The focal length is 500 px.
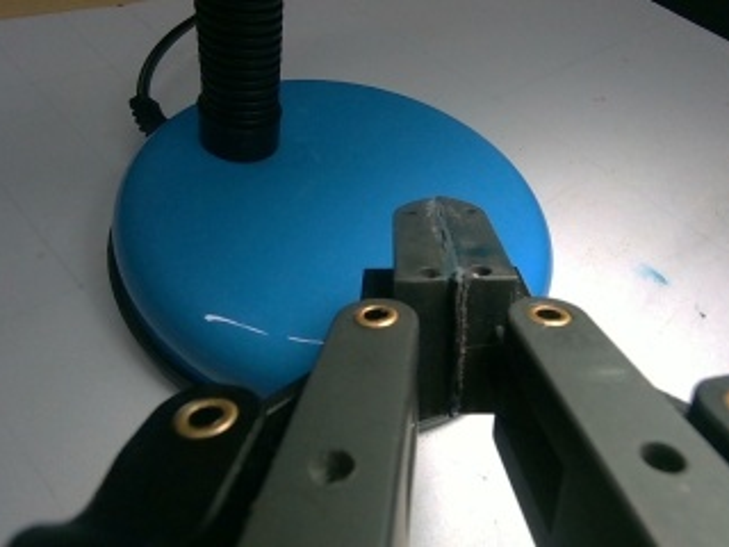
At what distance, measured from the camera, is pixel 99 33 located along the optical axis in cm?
23.7

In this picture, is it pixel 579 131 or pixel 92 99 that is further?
pixel 579 131

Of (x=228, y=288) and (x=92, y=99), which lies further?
(x=92, y=99)

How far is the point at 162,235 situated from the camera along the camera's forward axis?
0.138 m

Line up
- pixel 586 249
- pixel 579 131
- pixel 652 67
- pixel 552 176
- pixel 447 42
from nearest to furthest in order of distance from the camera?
pixel 586 249 → pixel 552 176 → pixel 579 131 → pixel 447 42 → pixel 652 67

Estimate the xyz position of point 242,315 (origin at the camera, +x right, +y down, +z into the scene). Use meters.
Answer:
(-0.030, 0.010, 0.126)

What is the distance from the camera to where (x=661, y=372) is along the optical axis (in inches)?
6.31

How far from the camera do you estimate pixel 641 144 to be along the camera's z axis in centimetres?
25.4

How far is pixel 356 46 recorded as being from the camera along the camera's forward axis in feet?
0.883

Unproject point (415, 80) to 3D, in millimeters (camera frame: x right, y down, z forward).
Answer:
(27, -101, 257)

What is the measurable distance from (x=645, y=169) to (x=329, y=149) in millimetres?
170

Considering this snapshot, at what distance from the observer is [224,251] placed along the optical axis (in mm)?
136

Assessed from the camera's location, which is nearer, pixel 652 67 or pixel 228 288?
pixel 228 288

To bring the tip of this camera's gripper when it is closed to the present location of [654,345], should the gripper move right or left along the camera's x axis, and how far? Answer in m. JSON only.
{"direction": "right", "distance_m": 0.089}

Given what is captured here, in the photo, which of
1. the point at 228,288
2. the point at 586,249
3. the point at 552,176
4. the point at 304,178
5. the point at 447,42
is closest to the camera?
the point at 228,288

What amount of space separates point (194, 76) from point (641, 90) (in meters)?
0.261

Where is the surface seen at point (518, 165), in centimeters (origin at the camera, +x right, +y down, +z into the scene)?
(7.1, -5.0, 22.4)

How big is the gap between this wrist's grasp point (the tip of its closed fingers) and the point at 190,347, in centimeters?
6.4

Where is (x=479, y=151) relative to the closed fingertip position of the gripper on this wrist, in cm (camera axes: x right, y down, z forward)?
(2.9, -4.1, 7.7)

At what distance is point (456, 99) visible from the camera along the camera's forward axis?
253 millimetres

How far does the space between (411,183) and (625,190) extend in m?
0.124

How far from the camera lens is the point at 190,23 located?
225 millimetres

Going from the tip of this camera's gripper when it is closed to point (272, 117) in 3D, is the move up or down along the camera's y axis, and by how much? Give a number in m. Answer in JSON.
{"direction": "up", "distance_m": 0.044}

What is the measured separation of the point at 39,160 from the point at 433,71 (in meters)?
0.186

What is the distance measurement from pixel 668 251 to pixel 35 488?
0.228m

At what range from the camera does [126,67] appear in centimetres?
22.3

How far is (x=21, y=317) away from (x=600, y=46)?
361mm
